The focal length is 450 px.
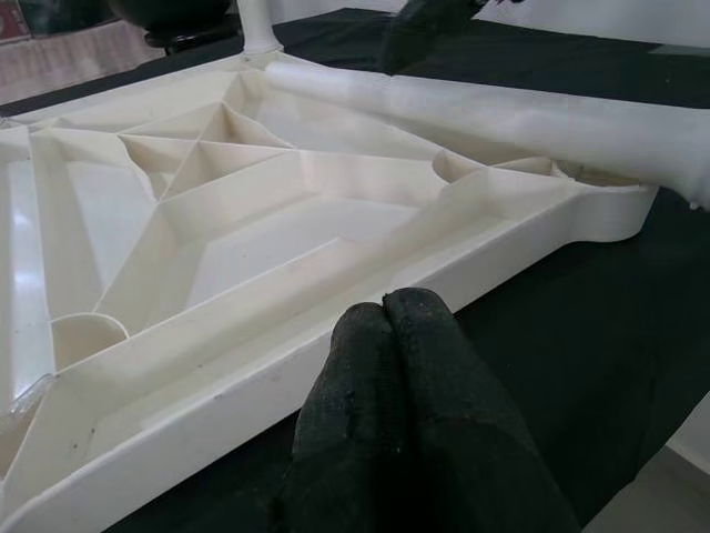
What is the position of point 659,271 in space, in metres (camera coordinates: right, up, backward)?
(0.148, -0.004, -0.221)

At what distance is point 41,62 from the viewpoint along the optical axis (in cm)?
108.8

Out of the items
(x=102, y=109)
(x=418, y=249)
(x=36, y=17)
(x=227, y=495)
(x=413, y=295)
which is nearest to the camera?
(x=413, y=295)

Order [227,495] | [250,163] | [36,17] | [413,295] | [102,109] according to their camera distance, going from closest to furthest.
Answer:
[413,295]
[227,495]
[250,163]
[102,109]
[36,17]

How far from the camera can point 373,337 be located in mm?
77

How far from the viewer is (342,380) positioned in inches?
2.69

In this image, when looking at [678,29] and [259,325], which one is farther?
[678,29]

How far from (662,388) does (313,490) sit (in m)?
0.18

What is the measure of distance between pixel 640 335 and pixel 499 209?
9.2cm

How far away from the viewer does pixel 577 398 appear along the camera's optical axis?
0.18 meters

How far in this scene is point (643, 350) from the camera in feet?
0.63

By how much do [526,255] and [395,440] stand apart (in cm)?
18.0

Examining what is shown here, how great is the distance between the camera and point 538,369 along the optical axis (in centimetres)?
18.6

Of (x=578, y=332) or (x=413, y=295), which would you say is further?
(x=578, y=332)

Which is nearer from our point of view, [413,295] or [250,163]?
[413,295]

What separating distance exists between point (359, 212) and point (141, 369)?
0.15m

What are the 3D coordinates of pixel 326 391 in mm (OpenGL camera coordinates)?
(-5, -19, -69)

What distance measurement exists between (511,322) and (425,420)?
0.16 meters

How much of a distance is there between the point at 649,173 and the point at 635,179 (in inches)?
0.44

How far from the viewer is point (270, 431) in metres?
0.17

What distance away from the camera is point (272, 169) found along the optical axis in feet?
0.89

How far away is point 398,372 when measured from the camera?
7.0 centimetres

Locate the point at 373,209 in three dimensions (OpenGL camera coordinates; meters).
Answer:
(0.009, 0.032, -0.269)
